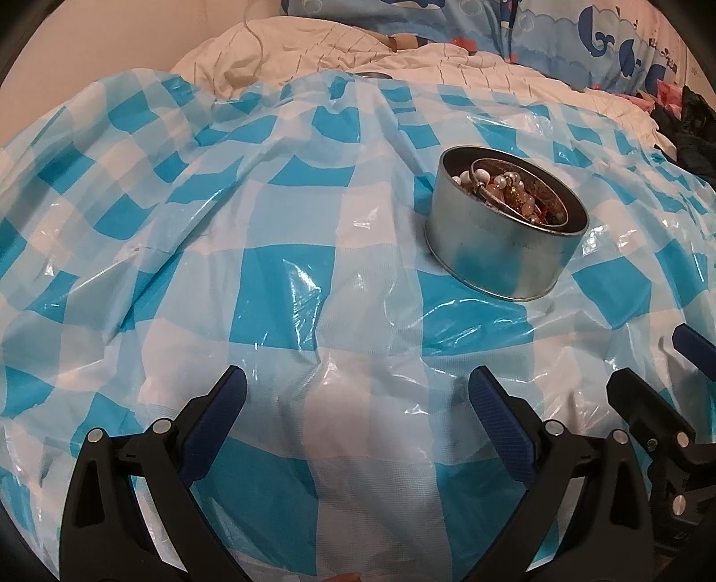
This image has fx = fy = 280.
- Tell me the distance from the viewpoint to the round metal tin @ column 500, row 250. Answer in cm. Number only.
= 11.7
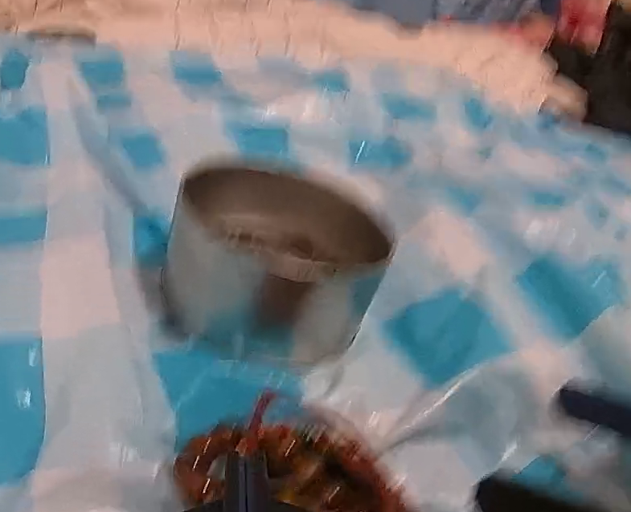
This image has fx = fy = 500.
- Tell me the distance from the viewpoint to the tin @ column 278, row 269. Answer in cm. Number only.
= 17.6
